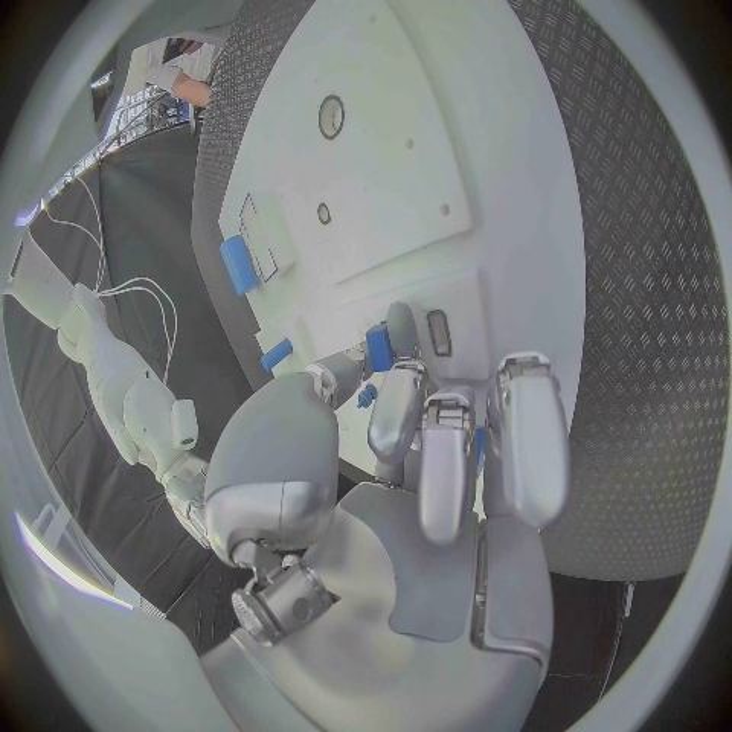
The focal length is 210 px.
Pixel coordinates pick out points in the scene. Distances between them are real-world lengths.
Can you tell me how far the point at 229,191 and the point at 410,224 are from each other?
283 millimetres

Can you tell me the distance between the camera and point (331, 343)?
20.4 centimetres

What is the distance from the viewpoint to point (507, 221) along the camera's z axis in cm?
7.3

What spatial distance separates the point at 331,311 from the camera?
183mm

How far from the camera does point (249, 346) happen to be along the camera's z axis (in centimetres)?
45.9

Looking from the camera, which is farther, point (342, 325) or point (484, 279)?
point (342, 325)

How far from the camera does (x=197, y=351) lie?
0.758m

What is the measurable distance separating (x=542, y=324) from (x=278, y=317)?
0.910 feet

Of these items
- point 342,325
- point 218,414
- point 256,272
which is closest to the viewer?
point 342,325

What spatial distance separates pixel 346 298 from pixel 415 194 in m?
0.088

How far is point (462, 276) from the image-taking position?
96 millimetres

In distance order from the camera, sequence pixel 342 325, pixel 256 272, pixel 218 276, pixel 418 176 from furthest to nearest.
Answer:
pixel 218 276
pixel 256 272
pixel 342 325
pixel 418 176

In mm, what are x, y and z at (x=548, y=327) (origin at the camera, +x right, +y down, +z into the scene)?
(90, -17, 80)

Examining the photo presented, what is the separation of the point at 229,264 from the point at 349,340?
191mm

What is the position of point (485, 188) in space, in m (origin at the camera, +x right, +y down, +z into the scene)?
(0.053, -0.066, 0.072)

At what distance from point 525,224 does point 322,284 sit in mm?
151

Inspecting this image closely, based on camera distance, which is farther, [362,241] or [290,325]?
[290,325]

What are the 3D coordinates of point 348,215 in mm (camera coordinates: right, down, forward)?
(-13, -79, 120)

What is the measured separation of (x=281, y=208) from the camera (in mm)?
160

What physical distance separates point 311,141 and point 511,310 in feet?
0.505

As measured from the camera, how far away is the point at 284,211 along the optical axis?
0.524ft

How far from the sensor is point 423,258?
11.1cm

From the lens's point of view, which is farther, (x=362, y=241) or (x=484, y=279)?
(x=362, y=241)
